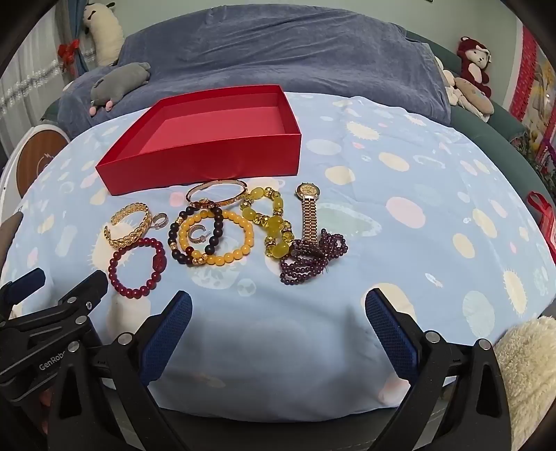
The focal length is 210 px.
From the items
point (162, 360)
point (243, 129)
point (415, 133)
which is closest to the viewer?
point (162, 360)

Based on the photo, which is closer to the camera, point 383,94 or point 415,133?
point 415,133

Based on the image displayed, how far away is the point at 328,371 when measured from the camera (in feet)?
0.37

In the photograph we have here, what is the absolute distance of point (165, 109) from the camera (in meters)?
0.34

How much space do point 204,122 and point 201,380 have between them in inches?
14.85

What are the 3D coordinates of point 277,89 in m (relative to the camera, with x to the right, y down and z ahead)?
(-0.004, -0.282, 0.353)

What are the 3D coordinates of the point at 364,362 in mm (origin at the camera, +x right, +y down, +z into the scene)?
(56, 84, 115)

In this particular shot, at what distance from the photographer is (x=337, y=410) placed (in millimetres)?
95

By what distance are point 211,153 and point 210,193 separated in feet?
0.14

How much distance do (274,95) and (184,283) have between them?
0.38 metres

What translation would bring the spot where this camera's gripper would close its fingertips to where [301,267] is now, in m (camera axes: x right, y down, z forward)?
(0.015, -0.011, 0.027)

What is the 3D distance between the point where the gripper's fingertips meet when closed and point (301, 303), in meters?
0.02

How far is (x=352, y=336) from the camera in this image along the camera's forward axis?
0.13 m

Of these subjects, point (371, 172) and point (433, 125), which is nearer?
point (371, 172)

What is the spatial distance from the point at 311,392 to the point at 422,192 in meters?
0.25

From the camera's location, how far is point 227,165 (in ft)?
0.69

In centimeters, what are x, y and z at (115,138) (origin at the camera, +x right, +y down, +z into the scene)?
(-36.0, -21.0, 33.8)

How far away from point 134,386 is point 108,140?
0.53 metres

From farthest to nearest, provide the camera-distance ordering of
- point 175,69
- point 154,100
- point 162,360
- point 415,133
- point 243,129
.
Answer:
point 175,69 > point 154,100 > point 415,133 > point 243,129 > point 162,360

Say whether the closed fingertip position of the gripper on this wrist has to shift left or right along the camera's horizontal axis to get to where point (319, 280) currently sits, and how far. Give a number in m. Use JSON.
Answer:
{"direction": "right", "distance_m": 0.028}

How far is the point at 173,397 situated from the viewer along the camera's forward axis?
0.10 m

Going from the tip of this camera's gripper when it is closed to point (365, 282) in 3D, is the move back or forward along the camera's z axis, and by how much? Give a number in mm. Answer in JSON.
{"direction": "forward", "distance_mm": 24}

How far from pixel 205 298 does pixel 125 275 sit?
0.08 meters

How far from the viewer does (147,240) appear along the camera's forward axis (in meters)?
0.17

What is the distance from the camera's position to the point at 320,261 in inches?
6.19

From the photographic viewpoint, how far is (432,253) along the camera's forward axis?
168mm

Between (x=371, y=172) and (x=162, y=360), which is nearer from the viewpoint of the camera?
(x=162, y=360)
